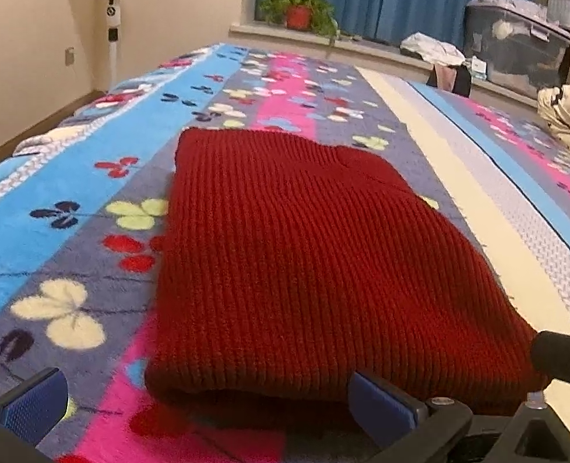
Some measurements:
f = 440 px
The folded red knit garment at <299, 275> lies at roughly 23 cm from the camera.
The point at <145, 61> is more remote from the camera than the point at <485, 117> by 66 cm.
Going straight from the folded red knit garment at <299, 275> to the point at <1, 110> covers 171 cm.
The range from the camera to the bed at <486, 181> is 73 cm.
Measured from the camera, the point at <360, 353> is 21 cm away.
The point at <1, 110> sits 141 cm from the camera.
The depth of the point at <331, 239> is 26 cm.
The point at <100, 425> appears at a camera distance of 21 cm.
